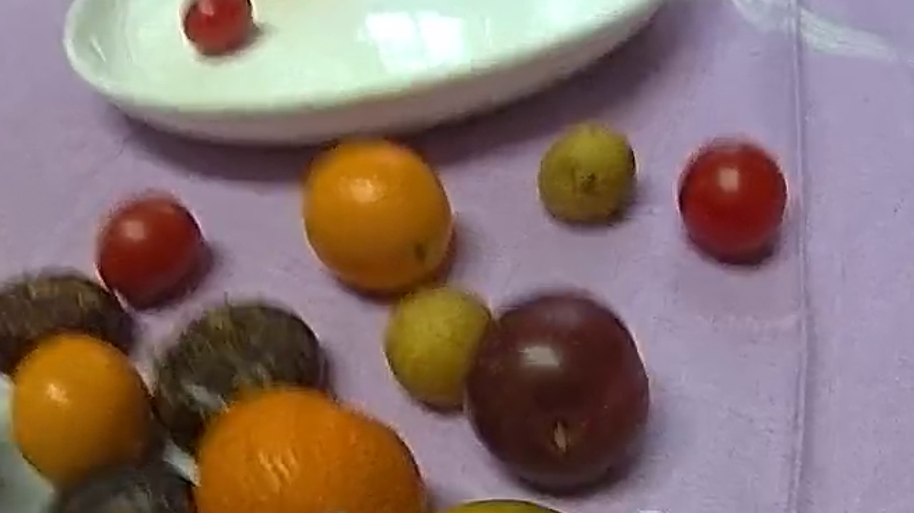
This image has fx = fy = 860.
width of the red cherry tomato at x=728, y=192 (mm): 28
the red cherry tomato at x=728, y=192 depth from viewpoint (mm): 214
